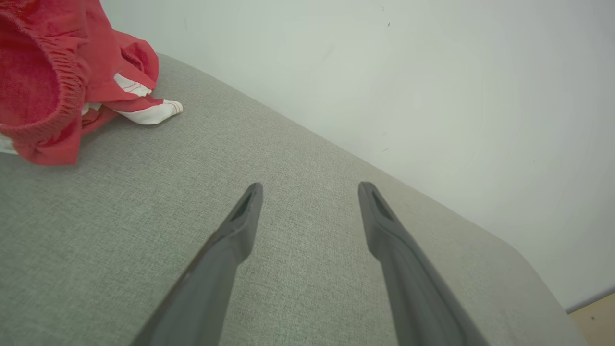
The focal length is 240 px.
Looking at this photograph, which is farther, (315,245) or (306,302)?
(315,245)

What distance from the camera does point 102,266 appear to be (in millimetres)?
151

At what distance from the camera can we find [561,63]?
1.645ft

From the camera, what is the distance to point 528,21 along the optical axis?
0.468 metres

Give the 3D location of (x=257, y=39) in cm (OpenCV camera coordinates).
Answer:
(-11.9, -33.9, 53.6)

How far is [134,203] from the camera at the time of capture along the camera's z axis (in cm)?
18.7

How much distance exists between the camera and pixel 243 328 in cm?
16.7

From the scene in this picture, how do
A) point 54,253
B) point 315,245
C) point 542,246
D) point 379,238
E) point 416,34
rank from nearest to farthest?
point 379,238 → point 54,253 → point 315,245 → point 416,34 → point 542,246

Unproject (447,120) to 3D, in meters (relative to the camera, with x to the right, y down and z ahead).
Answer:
(0.362, -0.166, 0.602)

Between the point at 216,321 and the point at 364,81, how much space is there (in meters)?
0.603

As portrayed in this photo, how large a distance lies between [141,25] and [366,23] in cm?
53.4

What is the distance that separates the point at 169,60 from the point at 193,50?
0.568 feet

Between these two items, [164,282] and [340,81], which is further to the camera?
[340,81]

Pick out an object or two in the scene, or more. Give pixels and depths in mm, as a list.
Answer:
- garment [57,72]: 140 mm

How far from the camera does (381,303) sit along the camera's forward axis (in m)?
0.235

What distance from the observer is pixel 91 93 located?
177 mm

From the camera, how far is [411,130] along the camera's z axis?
0.625 m

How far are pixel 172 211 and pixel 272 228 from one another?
91 millimetres
